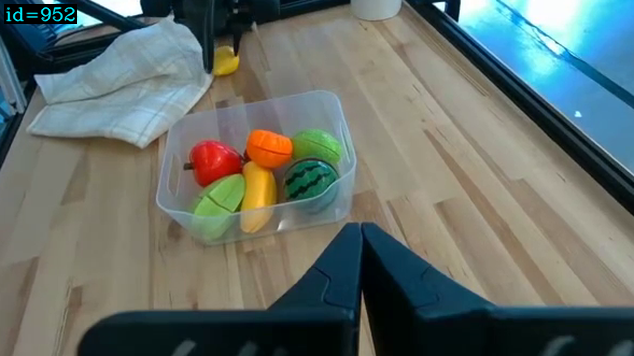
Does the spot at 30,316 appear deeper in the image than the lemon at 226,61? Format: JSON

{"answer": false}

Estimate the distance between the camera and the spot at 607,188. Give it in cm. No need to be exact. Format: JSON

{"answer_cm": 38}

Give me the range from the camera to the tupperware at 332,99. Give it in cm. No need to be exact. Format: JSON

{"answer_cm": 42}

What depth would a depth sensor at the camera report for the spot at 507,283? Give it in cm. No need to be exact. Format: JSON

{"answer_cm": 33}

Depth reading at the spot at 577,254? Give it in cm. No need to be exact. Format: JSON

{"answer_cm": 33}

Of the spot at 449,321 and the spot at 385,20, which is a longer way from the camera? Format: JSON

{"answer": "spot at 385,20"}

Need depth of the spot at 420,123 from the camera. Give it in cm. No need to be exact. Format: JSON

{"answer_cm": 48}

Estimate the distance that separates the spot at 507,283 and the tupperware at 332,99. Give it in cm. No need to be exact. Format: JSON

{"answer_cm": 27}

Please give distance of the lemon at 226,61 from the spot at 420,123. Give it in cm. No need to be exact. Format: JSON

{"answer_cm": 33}

